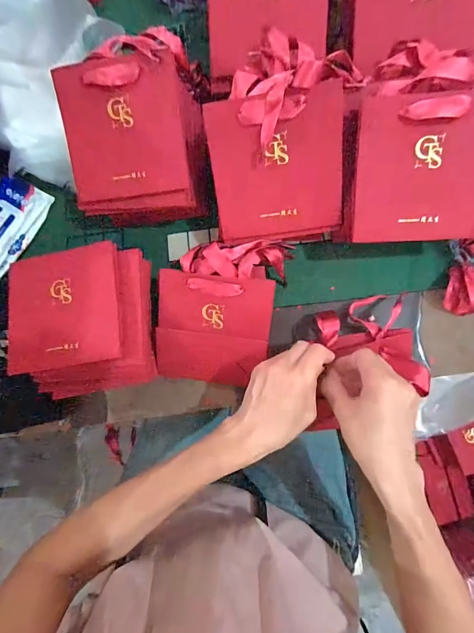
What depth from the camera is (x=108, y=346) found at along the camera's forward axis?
1.148ft

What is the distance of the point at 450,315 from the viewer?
390 millimetres

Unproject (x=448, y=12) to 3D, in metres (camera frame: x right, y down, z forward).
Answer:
(0.230, -0.331, 0.340)

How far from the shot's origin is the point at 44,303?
36.6 cm

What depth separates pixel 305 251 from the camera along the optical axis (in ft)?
1.37

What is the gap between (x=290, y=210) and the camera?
0.36 m

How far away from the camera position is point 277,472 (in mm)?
442

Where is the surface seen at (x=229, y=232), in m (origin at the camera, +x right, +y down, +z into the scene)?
(-0.008, -0.100, 0.373)

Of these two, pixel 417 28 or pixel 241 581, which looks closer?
pixel 241 581

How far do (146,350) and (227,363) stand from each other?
10.4 centimetres

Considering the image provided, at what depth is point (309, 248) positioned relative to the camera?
41.8 centimetres

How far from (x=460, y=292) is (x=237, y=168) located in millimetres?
305

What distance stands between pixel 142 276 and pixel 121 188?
121 millimetres

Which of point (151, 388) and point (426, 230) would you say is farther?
point (151, 388)

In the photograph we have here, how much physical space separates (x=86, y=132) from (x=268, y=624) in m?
0.51

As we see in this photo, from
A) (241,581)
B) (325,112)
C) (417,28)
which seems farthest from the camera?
(417,28)

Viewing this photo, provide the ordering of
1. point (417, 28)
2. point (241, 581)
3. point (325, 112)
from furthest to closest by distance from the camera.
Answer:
point (417, 28)
point (325, 112)
point (241, 581)

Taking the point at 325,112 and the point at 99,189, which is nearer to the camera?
the point at 325,112

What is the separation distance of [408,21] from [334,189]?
0.21 metres

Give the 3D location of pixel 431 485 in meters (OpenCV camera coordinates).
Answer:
(0.435, 0.378, 0.696)

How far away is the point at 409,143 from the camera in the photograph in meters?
0.32

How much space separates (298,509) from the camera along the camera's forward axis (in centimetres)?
41.8

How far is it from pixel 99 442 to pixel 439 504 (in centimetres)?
87.3
